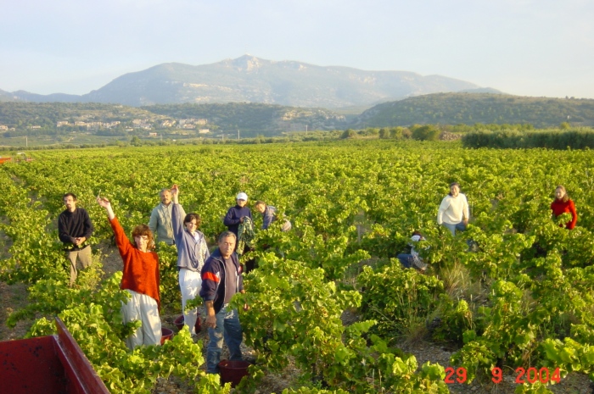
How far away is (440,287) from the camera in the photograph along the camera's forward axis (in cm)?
723

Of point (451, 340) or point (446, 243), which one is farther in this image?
point (446, 243)

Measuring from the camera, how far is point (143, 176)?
875 inches

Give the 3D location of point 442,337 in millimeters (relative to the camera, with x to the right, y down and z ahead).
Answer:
(1850, 1791, 6473)

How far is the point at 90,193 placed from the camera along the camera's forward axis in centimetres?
1527

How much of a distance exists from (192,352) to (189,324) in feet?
8.44

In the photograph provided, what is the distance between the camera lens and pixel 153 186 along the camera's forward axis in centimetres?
1903

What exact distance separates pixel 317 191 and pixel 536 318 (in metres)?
9.96

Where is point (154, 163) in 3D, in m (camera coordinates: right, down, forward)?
(-9.54, -2.28, 34.16)

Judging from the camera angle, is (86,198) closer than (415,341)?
No

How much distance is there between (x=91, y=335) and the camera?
4.77 m

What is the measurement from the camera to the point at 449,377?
5.41 metres

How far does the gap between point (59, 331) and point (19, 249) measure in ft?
19.2

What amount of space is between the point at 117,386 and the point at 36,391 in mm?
1231

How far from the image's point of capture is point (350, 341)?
4.81 m

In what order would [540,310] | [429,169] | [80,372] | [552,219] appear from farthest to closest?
1. [429,169]
2. [552,219]
3. [540,310]
4. [80,372]

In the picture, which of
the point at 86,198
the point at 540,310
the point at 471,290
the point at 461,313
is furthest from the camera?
the point at 86,198

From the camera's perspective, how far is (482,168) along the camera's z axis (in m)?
22.0

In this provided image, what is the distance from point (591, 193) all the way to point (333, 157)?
79.1 ft

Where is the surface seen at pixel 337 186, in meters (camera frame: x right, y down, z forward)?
(1.28, -0.32, 16.12)

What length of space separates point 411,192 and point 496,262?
6.71 m

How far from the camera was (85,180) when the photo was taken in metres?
21.1
